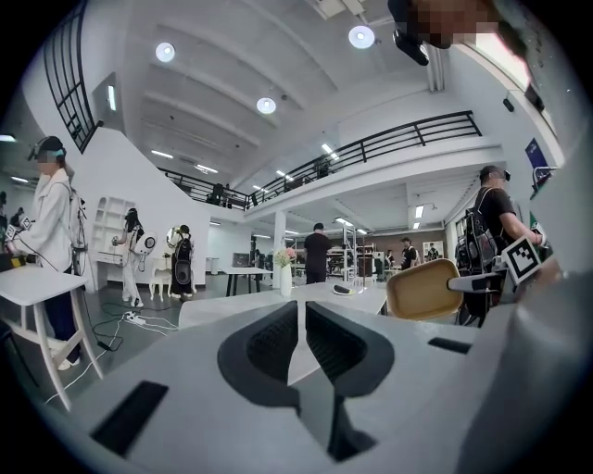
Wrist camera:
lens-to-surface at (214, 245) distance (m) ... 5.2
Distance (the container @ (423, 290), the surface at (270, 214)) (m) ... 4.4
